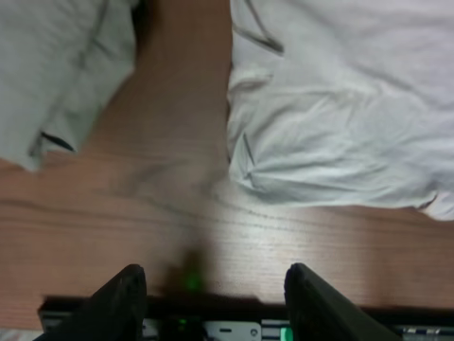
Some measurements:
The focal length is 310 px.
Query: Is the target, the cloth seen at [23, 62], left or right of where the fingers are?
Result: left
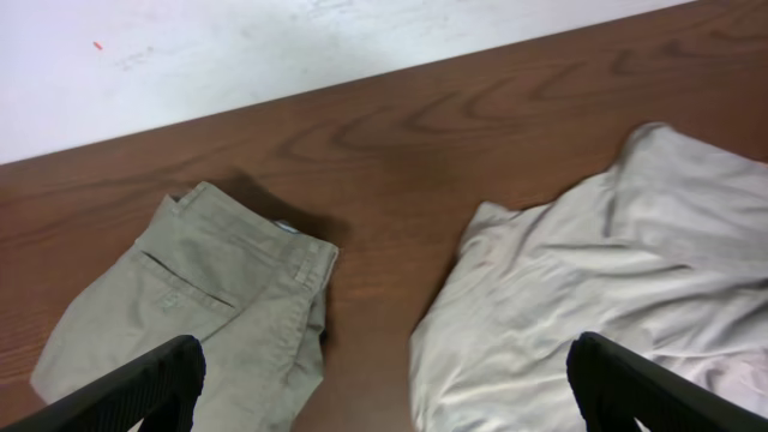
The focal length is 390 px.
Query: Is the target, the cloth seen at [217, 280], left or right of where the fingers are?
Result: left
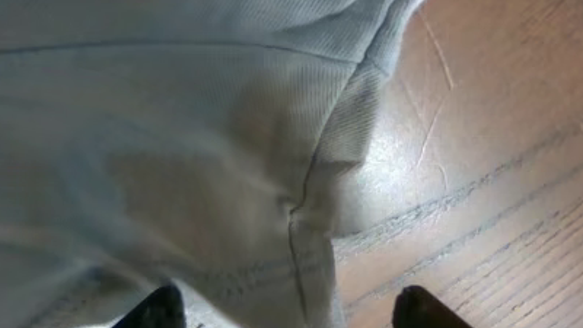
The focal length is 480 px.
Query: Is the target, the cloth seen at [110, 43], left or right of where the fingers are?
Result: left
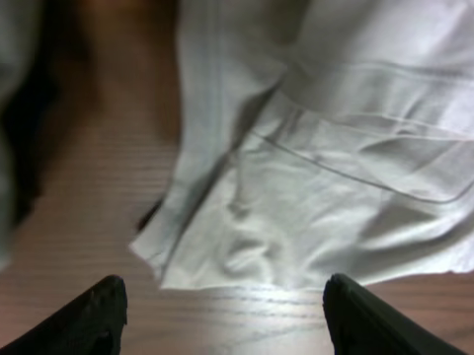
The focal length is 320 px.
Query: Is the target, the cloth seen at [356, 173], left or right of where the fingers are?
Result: right
